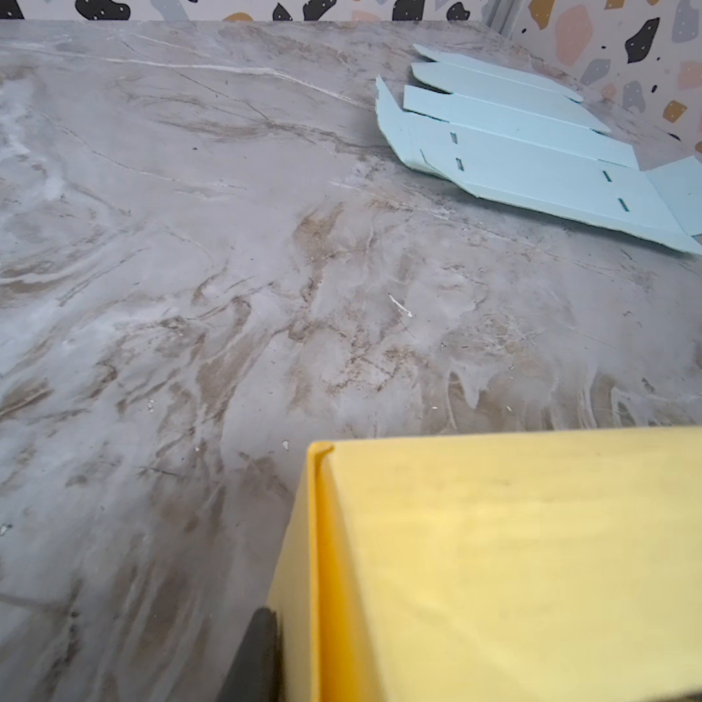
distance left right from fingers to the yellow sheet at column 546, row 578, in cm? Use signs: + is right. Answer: 4.1
